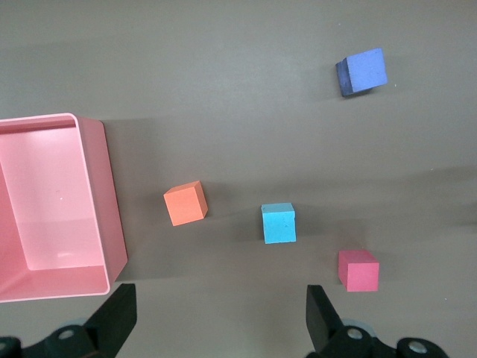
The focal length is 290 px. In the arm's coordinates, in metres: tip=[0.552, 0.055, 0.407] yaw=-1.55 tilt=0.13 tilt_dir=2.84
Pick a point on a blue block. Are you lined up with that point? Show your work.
Blue block: pixel (361, 71)
Where the gripper would land: (244, 168)
Offset right in the picture: about 0.200 m
Offset up in the picture: about 0.169 m
Picture right, in the arm's axes = (cos(yaw), sin(yaw)) = (cos(-1.55), sin(-1.55)) = (0.021, -1.000)
Picture up, in the arm's axes = (-sin(yaw), cos(yaw)) = (1.000, 0.021)
Move = offset right * picture right + offset up * picture up = 0.200 * (0.021, -1.000) + 0.169 * (1.000, 0.021) = (0.173, -0.196) m
Goal = tip + move = (0.552, 0.055) + (0.173, -0.196) = (0.725, -0.141) m
Length of the move = sqrt(0.173^2 + (-0.196)^2) = 0.261 m
Lined up (within 0.02 m)? 0.261 >= 0.02, so no
